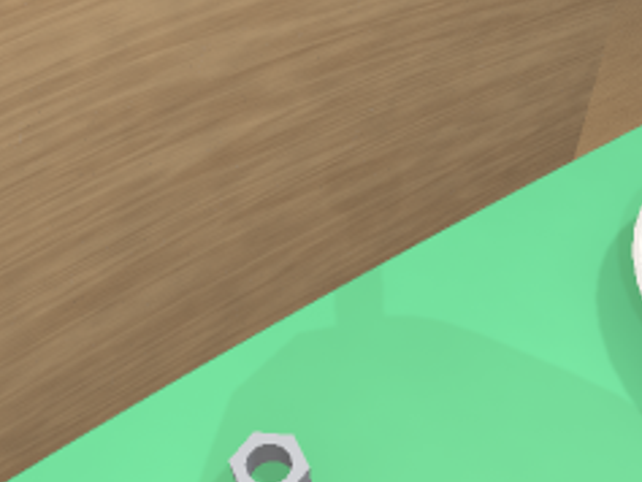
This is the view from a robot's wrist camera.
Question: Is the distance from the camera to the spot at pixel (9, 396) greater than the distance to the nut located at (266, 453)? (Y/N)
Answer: Y

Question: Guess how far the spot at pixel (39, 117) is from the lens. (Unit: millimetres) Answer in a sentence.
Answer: From the lens, the spot at pixel (39, 117) is about 575 millimetres away.

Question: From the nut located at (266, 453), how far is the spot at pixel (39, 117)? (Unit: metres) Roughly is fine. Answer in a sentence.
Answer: As the crow flies, the nut located at (266, 453) to the spot at pixel (39, 117) is 0.41 metres.

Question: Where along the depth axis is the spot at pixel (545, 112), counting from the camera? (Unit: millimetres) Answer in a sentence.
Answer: The z-distance from the camera to the spot at pixel (545, 112) is 1031 millimetres.

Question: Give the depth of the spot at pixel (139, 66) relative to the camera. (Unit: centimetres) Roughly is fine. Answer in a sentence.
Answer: The distance from the camera to the spot at pixel (139, 66) is 61 centimetres.

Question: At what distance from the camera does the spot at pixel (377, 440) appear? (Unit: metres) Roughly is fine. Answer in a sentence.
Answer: Looking through the camera, the spot at pixel (377, 440) is about 0.28 metres away.

